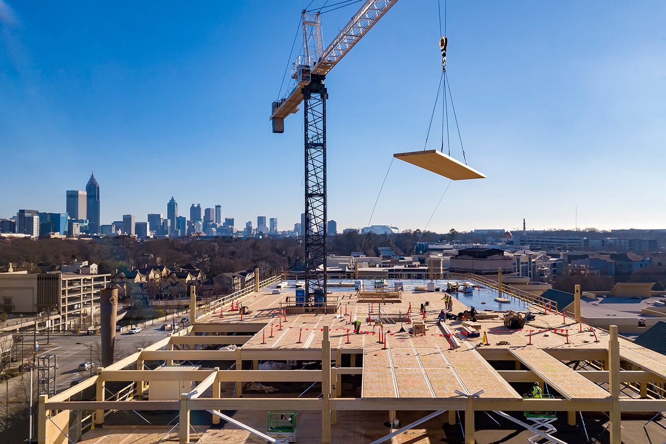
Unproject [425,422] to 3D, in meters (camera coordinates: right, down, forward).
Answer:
(4.38, 9.48, 18.66)

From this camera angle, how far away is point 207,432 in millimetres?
17375

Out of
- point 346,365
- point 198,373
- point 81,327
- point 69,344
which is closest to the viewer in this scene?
point 198,373

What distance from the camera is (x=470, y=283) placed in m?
50.8

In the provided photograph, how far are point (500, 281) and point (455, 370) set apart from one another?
98.4 ft

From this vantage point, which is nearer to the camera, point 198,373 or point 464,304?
point 198,373

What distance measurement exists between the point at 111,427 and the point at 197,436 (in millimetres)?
4572

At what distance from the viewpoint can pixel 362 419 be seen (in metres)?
18.6

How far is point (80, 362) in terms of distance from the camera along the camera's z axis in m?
51.1

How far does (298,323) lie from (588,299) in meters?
56.3

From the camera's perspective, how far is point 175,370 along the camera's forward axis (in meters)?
18.6

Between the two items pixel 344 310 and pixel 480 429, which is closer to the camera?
pixel 480 429

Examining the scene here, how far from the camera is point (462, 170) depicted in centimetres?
2425

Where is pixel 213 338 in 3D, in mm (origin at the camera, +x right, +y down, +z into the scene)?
(-7802, 7569, 25703)

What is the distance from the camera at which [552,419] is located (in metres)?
15.9

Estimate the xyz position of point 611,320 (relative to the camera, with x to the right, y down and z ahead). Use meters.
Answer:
(32.25, 11.48, 45.72)

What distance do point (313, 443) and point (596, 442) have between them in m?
11.9

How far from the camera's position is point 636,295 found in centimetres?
6500

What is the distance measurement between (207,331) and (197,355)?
6.52 meters

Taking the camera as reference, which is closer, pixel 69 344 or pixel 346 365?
pixel 346 365

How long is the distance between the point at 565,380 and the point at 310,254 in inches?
1077

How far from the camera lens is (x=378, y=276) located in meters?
63.0

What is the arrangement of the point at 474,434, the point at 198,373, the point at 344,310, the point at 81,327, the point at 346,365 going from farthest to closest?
the point at 81,327, the point at 344,310, the point at 346,365, the point at 198,373, the point at 474,434
